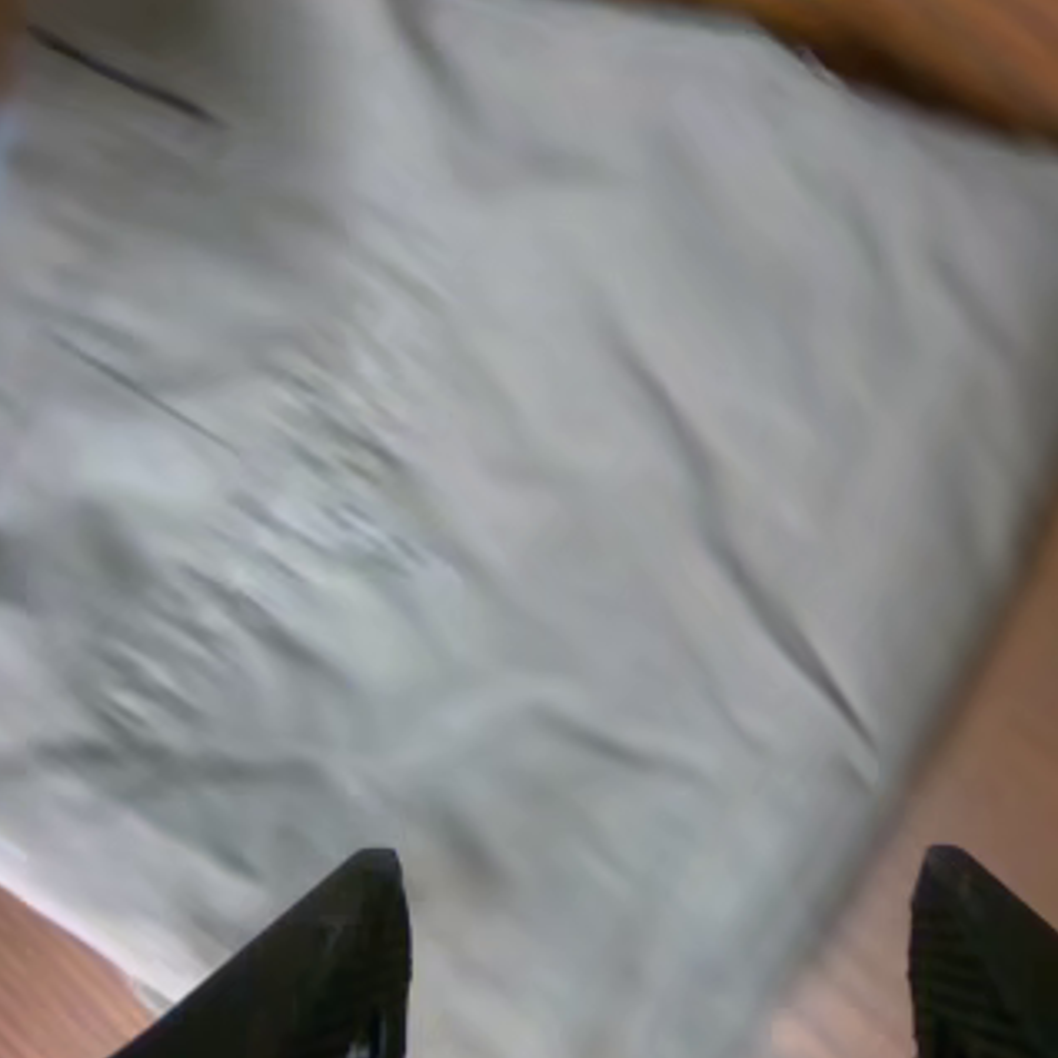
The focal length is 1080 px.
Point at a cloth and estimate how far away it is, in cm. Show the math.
Location: (424, 497)
Endpoints: (131, 974), (671, 10)
Size in pixels = sqrt((671 - 131)^2 + (974 - 10)^2) = 1105 px
Real size: about 29.4 cm
Depth = focal length * real size / size in pixels = 1080 * 29.4 / 1105 = 28.7 cm
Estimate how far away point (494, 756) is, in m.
0.272
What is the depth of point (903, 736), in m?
0.245
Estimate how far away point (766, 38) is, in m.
0.249
